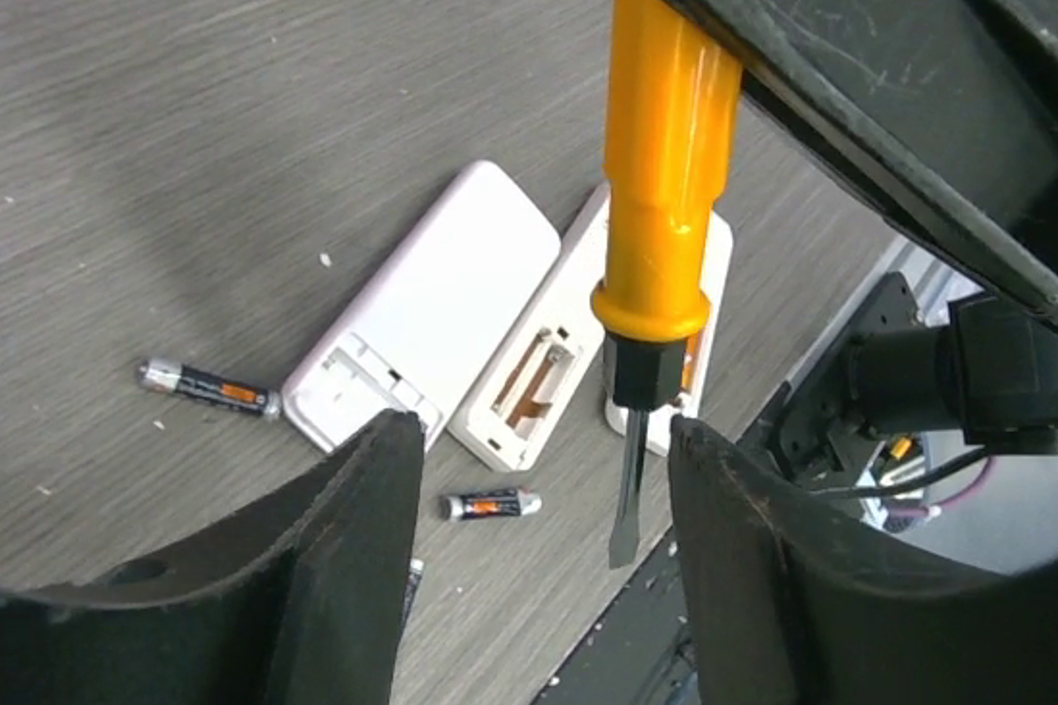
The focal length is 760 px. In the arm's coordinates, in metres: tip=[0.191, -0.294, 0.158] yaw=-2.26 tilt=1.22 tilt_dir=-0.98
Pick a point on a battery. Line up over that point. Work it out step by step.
Battery: at (166, 376)
Going straight down, the gripper lands at: (543, 430)
Error right in the image ≈ -0.043 m
Error up in the image ≈ 0.027 m
Image right, in the arm's axes = (cos(yaw), sin(yaw)) = (cos(-2.26), sin(-2.26)) = (-0.636, -0.772)
Image up, in the arm's axes = (-sin(yaw), cos(yaw)) = (0.772, -0.636)
Move = error right · image right + error up · image up = -0.043 · (-0.636, -0.772) + 0.027 · (0.772, -0.636) = (0.048, 0.016) m
Goal = tip + move = (0.191, -0.294) + (0.048, 0.016) = (0.239, -0.278) m
Length of the move = √(0.048² + 0.016²) = 0.051 m
Lined up before moving (within 0.02 m)? 0.051 ≥ 0.02, so no
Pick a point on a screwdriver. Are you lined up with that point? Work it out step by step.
Screwdriver: at (671, 103)
Going straight down, the gripper lands at: (543, 430)
Error right in the image ≈ -0.025 m (measured parallel to the ground, though from here the point appears right of the landing spot)
Error up in the image ≈ 0.034 m
Image right, in the arm's axes = (cos(yaw), sin(yaw)) = (cos(-2.26), sin(-2.26)) = (-0.636, -0.772)
Image up, in the arm's axes = (-sin(yaw), cos(yaw)) = (0.772, -0.636)
Move = error right · image right + error up · image up = -0.025 · (-0.636, -0.772) + 0.034 · (0.772, -0.636) = (0.042, -0.002) m
Goal = tip + move = (0.191, -0.294) + (0.042, -0.002) = (0.233, -0.296) m
Length of the move = √(0.042² + (-0.002)²) = 0.042 m
Lined up (within 0.02 m)? 0.042 ≥ 0.02, so no
